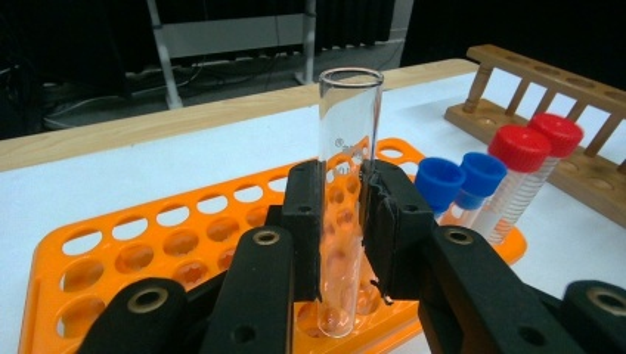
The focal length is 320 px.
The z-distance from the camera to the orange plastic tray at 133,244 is 0.166 m.
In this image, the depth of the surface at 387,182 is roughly 0.078 m.
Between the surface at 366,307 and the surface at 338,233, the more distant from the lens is the surface at 366,307.
